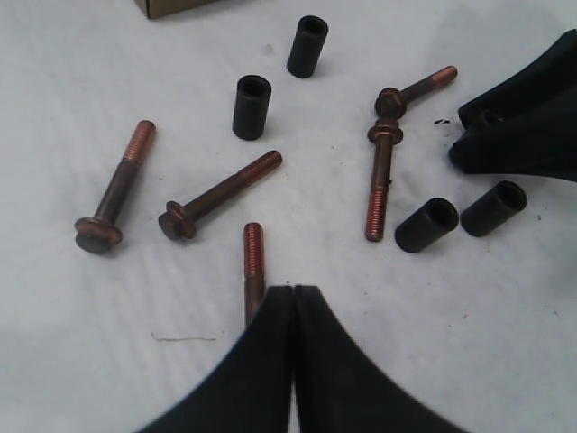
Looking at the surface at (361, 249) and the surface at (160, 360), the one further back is the surface at (361, 249).
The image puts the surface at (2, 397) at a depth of 0.171 m.
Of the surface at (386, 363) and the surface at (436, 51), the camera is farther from the surface at (436, 51).
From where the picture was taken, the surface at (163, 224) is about 0.204 m away.
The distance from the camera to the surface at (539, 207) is 0.269 m.
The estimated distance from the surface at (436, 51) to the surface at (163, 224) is 0.227 m.
